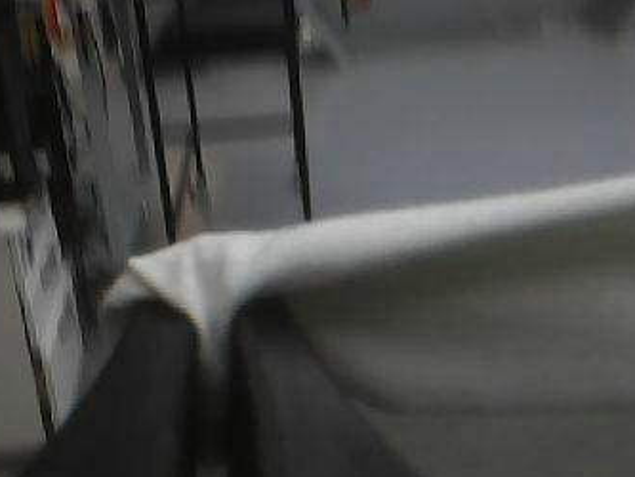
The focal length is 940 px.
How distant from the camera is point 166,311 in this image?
10.7 cm

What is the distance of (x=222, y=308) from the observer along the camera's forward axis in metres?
0.11

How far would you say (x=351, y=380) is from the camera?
0.429ft

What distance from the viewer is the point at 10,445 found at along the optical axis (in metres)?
1.38

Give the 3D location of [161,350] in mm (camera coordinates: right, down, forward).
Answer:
(-16, 11, 98)

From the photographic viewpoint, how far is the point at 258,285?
0.379ft

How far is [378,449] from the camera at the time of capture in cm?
8.5

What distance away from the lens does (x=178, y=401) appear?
90mm

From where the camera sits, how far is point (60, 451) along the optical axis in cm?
8.1

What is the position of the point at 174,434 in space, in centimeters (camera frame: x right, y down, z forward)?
(-1.3, 1.7, 8.6)

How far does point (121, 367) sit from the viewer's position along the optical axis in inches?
3.74
